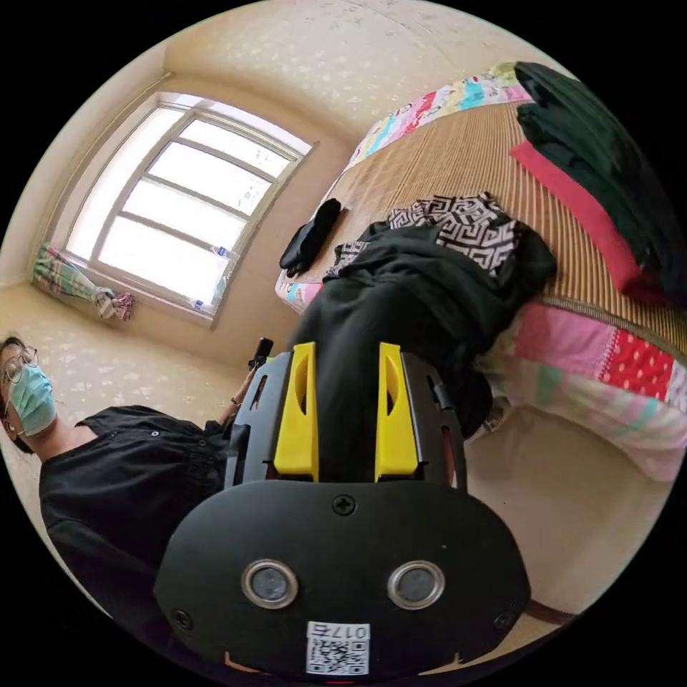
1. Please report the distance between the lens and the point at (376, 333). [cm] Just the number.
24.6
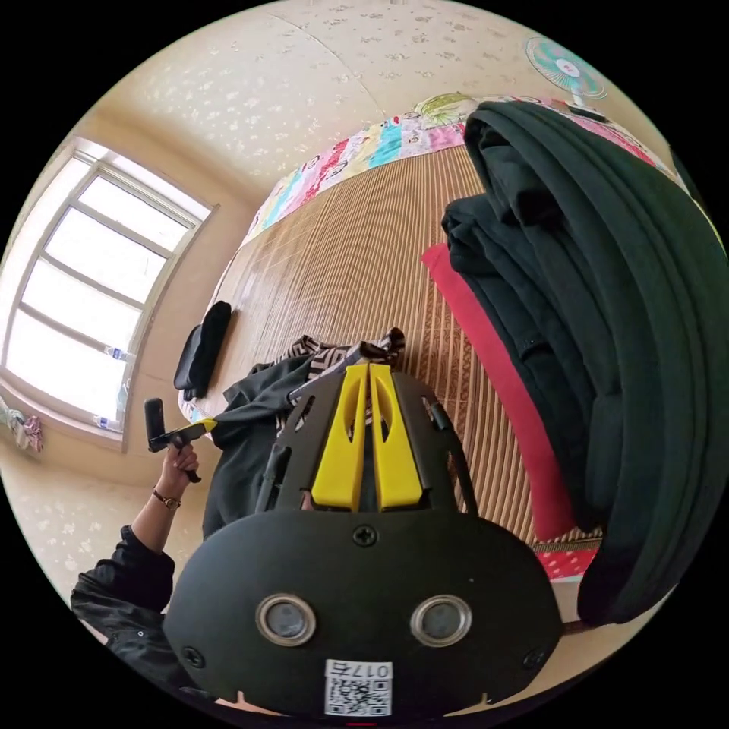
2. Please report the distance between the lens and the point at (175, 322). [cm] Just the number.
117.0
